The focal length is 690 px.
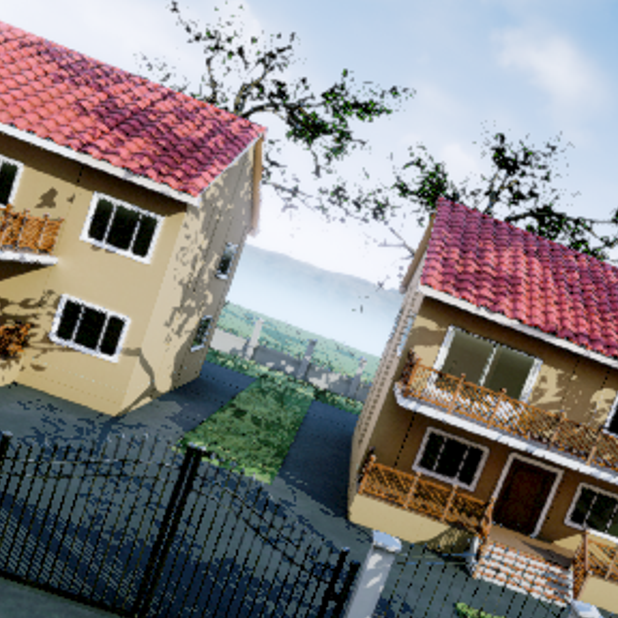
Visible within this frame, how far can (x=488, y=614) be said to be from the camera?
1481cm

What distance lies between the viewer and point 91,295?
68.0 feet

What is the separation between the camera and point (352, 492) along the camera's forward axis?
19213mm

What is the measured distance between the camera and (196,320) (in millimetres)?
26455

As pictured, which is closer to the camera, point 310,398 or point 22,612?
point 22,612

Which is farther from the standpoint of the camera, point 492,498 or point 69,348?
point 69,348

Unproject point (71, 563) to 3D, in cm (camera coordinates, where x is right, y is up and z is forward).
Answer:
(-389, -430, 1162)

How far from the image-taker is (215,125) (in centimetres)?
2390

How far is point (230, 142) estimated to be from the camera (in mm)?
23073

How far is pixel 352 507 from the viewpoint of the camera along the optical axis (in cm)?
1819

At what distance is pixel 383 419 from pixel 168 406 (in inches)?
311

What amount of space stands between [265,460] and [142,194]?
854 cm

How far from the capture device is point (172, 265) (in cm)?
2098

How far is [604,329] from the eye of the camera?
20.1 meters

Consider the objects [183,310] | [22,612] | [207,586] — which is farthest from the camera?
[183,310]

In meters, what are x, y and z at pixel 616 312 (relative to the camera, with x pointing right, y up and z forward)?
(9.94, -0.14, 21.10)

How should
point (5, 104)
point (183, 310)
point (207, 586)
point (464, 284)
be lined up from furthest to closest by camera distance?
point (183, 310) → point (5, 104) → point (464, 284) → point (207, 586)

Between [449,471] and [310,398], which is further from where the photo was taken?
[310,398]

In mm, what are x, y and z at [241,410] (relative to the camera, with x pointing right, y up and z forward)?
(-2498, -4112, 27061)

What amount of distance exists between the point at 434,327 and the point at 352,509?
5783mm

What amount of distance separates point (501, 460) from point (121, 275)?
12.3 metres

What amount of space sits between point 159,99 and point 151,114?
1.64 m

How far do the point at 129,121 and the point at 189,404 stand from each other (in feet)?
31.2
